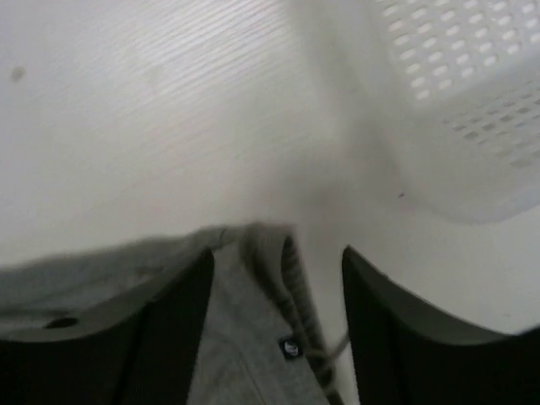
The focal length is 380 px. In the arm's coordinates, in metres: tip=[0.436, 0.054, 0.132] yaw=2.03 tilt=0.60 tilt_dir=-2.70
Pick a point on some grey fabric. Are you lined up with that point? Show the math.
Grey fabric: at (249, 392)
Where the gripper would land, going straight down: (280, 186)
Offset right in the picture ~ -0.022 m
Offset up in the picture ~ -0.153 m
Picture right, in the arm's axes = (cos(yaw), sin(yaw)) = (cos(2.03), sin(2.03)) = (-0.443, 0.896)
Picture up, in the arm's axes = (-sin(yaw), cos(yaw)) = (-0.896, -0.443)
Move = offset right * picture right + offset up * picture up = -0.022 * (-0.443, 0.896) + (-0.153) * (-0.896, -0.443) = (0.147, 0.048) m
Goal = tip + move = (0.436, 0.054) + (0.147, 0.048) = (0.583, 0.102) m
Length of the move = sqrt(0.147**2 + 0.048**2) = 0.155 m
Lined up (within 0.02 m)? 0.155 >= 0.02, so no
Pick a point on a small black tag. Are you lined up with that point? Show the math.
Small black tag: at (289, 347)
Where the gripper would land, going straight down: (280, 186)
Offset right in the picture ~ 0.008 m
Offset up in the picture ~ -0.106 m
Picture right, in the arm's axes = (cos(yaw), sin(yaw)) = (cos(2.03), sin(2.03)) = (-0.443, 0.896)
Picture up, in the arm's axes = (-sin(yaw), cos(yaw)) = (-0.896, -0.443)
Move = offset right * picture right + offset up * picture up = 0.008 * (-0.443, 0.896) + (-0.106) * (-0.896, -0.443) = (0.091, 0.054) m
Goal = tip + move = (0.436, 0.054) + (0.091, 0.054) = (0.527, 0.108) m
Length of the move = sqrt(0.091**2 + 0.054**2) = 0.106 m
Lined up (within 0.02 m)? 0.106 >= 0.02, so no
